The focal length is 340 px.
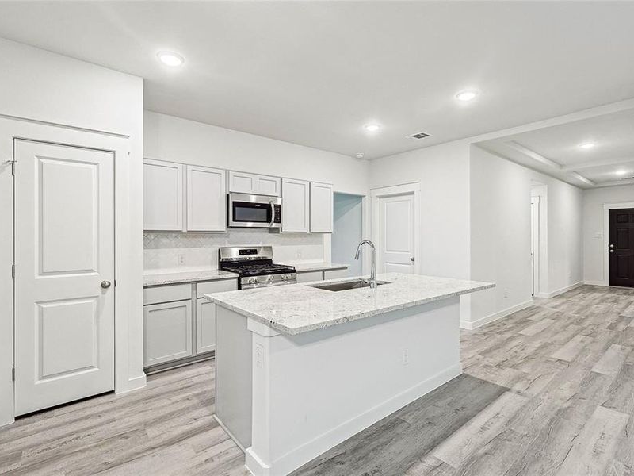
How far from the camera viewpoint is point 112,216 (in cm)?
283

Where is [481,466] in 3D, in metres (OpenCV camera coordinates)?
(0.94, 1.31, 1.91)

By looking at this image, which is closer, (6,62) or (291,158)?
(6,62)

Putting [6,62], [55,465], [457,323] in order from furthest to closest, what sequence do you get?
[457,323], [6,62], [55,465]

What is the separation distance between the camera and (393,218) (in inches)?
229

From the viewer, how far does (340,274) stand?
501cm

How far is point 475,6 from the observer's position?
2.02 m

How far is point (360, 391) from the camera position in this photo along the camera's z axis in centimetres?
229

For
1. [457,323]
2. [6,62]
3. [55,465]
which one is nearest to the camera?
[55,465]

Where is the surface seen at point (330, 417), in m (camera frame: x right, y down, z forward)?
(0.09, 1.13, 2.12)

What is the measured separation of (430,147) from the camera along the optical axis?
5.18 meters

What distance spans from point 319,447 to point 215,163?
3343mm

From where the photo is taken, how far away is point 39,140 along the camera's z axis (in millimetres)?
2515

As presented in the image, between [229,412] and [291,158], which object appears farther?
[291,158]

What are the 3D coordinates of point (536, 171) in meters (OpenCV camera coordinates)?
(4.28, -1.28, 6.49)

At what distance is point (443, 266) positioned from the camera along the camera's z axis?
4951mm

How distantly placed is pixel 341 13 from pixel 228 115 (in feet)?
6.90

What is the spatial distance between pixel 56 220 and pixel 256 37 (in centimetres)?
203

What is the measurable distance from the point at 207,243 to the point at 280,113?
1823mm

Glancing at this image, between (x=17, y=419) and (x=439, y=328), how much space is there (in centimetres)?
331

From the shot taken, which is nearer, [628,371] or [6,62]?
[6,62]

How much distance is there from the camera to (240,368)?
6.90 feet

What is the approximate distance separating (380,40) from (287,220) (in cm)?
282
